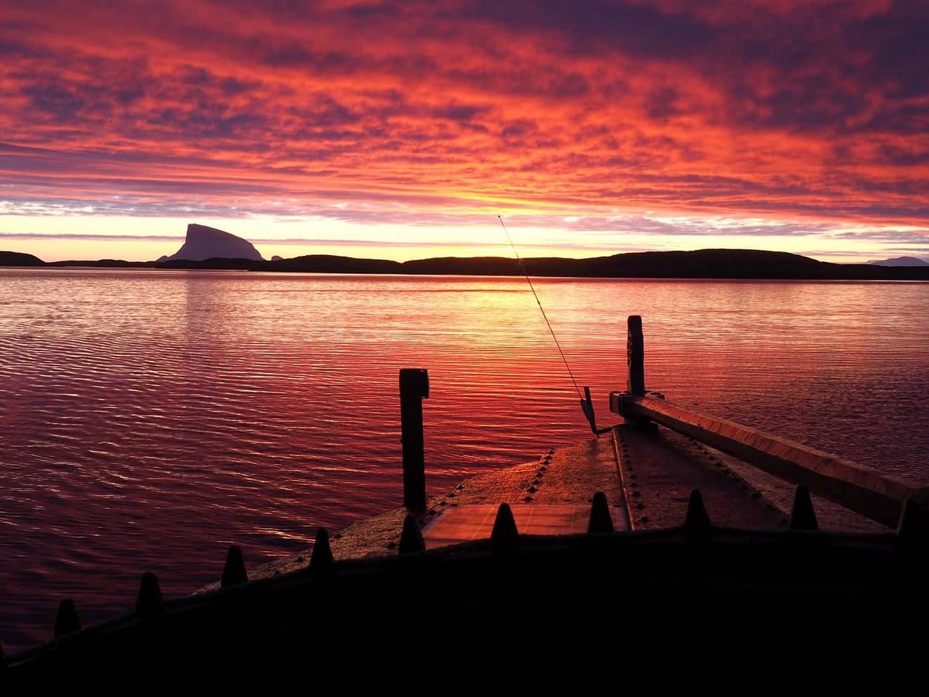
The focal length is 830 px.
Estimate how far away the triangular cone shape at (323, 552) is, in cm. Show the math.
Edge pixels: (327, 528), (316, 576)
Physical size ≈ 23.2 cm
Size in pixels = √((327 - 316)² + (576 - 528)²) = 49 px
Depth = focal length × physical size / size in pixels = 830 × 23.2 / 49 = 393.0 cm
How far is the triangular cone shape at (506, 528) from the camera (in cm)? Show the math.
Edge pixels: (508, 504), (499, 547)
Physical size ≈ 20.4 cm
Size in pixels = √((508 - 499)² + (547 - 504)²) = 44 px
Depth = focal length × physical size / size in pixels = 830 × 20.4 / 44 = 384.8 cm
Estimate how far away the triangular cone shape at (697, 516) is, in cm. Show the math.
Edge pixels: (698, 490), (691, 535)
Physical size ≈ 20.6 cm
Size in pixels = √((698 - 691)² + (535 - 490)²) = 46 px
Depth = focal length × physical size / size in pixels = 830 × 20.6 / 46 = 371.7 cm
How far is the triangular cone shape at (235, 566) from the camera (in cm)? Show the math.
Edge pixels: (233, 544), (233, 586)
Physical size ≈ 21.9 cm
Size in pixels = 586 - 544 = 42 px
Depth = focal length × physical size / size in pixels = 830 × 21.9 / 42 = 432.8 cm
